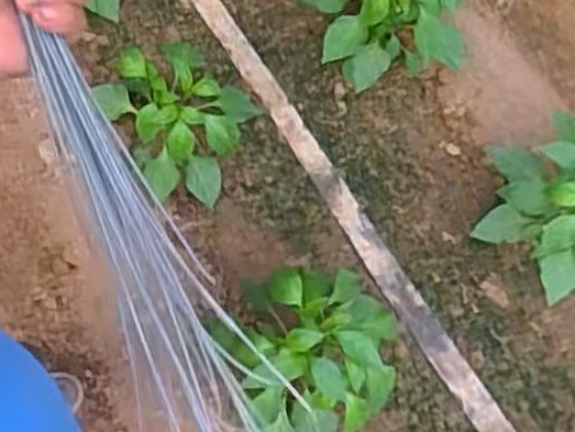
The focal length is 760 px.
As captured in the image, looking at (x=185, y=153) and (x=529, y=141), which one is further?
(x=529, y=141)

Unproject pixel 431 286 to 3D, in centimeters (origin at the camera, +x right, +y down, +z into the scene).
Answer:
(26.8, 12.8, 152.9)

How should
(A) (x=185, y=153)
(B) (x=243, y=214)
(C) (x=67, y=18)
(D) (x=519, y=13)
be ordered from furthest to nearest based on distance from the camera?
1. (D) (x=519, y=13)
2. (B) (x=243, y=214)
3. (A) (x=185, y=153)
4. (C) (x=67, y=18)

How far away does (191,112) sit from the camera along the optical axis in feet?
4.42

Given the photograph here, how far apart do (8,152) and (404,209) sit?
80.1 cm

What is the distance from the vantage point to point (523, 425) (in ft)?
4.79

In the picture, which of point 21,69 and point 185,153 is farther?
point 185,153

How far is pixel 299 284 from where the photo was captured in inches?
46.10

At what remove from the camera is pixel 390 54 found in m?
1.58

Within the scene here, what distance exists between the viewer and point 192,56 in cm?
152.1

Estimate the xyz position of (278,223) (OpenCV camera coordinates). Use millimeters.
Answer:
(-20, 12, 1523)

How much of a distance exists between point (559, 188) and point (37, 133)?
3.072ft

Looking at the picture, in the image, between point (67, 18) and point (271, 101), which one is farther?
point (271, 101)

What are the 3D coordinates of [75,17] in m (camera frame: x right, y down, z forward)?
(-0.139, -0.131, 0.476)

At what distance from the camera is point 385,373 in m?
1.18

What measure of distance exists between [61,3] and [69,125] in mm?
85

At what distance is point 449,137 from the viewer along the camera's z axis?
5.221 ft

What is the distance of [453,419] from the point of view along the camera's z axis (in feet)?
4.75

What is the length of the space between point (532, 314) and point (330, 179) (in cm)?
44.3

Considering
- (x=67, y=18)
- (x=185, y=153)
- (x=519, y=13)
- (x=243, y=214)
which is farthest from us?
(x=519, y=13)

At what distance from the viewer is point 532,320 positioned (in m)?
1.52

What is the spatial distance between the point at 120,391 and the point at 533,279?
31.28 inches

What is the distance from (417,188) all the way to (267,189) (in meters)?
0.30
